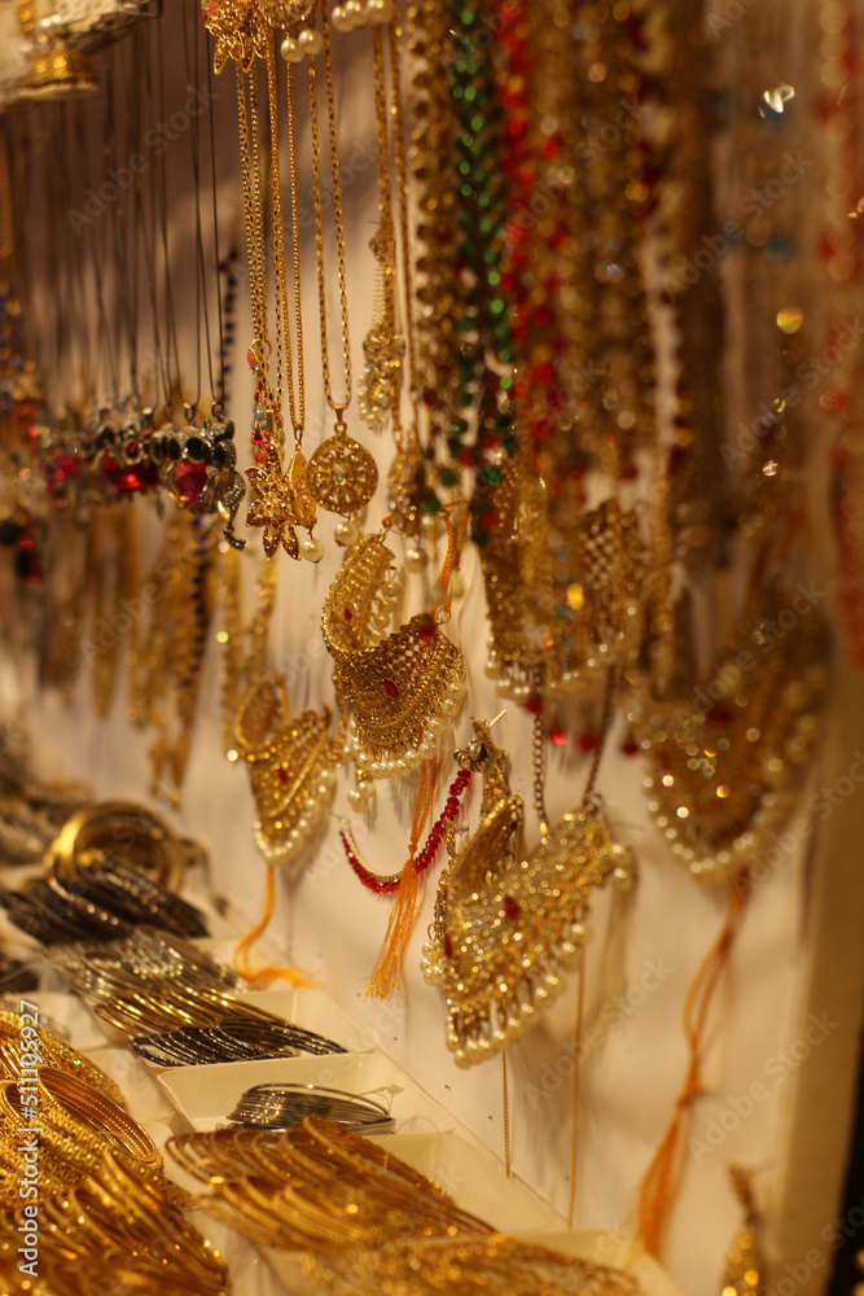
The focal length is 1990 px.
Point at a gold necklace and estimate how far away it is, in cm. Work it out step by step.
Position in the image: (267, 428)
Opposite edges: (251, 4), (290, 556)
Span in the image = sqrt((290 - 251)**2 + (556 - 4)**2) = 553 px
True span ~ 26.7 cm
Distance from the camera = focal length * true span / span in the image = 1990 * 26.7 / 553 = 96.1 cm
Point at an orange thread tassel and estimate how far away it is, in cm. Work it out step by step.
Position in the image: (693, 1030)
Opposite edges: (649, 1253), (737, 885)
Span in the image = sqrt((737 - 649)**2 + (1253 - 885)**2) = 378 px
True span ~ 14.5 cm
Distance from the camera = focal length * true span / span in the image = 1990 * 14.5 / 378 = 76.3 cm
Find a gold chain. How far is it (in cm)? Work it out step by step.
Position in the image: (402, 200)
Opposite edges: (394, 21), (394, 425)
Span in the image = 425 - 21 = 404 px
True span ~ 17.2 cm
Distance from the camera = focal length * true span / span in the image = 1990 * 17.2 / 404 = 84.7 cm
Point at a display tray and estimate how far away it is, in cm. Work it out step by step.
Position in the image: (327, 1072)
Opposite edges: (161, 1082), (451, 1116)
Span in the image = sqrt((451 - 161)**2 + (1116 - 1082)**2) = 292 px
True span ~ 14.0 cm
Distance from the camera = focal length * true span / span in the image = 1990 * 14.0 / 292 = 95.4 cm
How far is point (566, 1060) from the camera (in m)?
0.831
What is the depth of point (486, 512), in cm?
79.3
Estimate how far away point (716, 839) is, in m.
0.729
